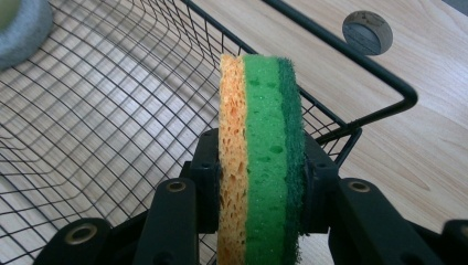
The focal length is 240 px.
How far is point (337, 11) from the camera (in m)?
0.23
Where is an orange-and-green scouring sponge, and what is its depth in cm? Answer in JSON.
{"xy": [261, 116], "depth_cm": 7.8}
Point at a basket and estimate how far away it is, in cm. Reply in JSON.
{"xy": [109, 101], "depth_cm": 19.1}
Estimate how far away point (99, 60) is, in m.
0.20
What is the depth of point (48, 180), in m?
0.17
